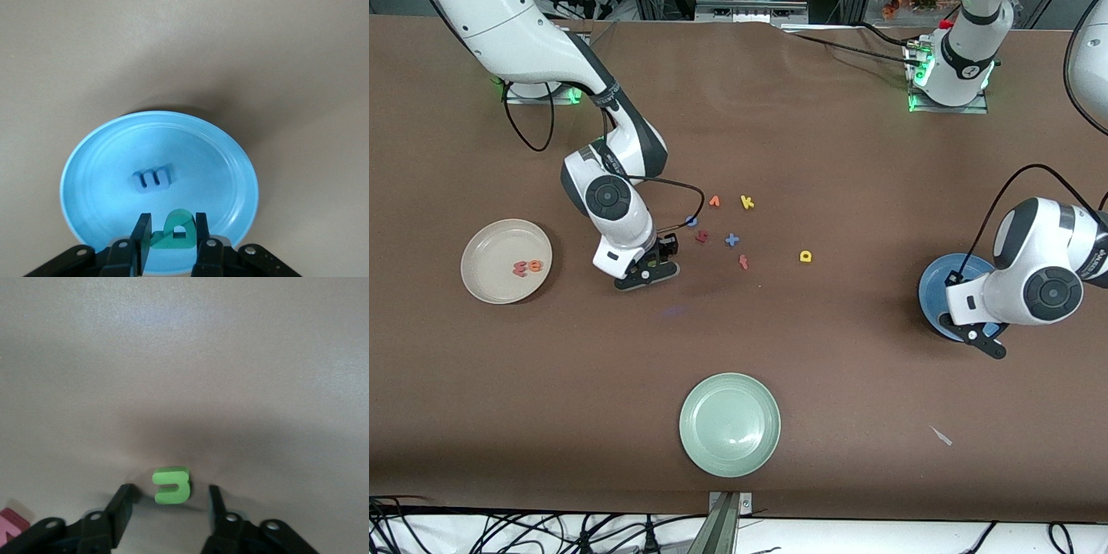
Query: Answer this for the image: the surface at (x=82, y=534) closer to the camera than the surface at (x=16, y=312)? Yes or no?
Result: Yes
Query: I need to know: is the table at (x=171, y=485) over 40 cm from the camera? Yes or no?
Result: No
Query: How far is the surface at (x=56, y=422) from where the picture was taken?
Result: Depth: 14.9 cm.
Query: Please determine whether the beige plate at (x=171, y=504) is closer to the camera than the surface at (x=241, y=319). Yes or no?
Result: No
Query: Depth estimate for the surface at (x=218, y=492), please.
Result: Around 14.5 cm.
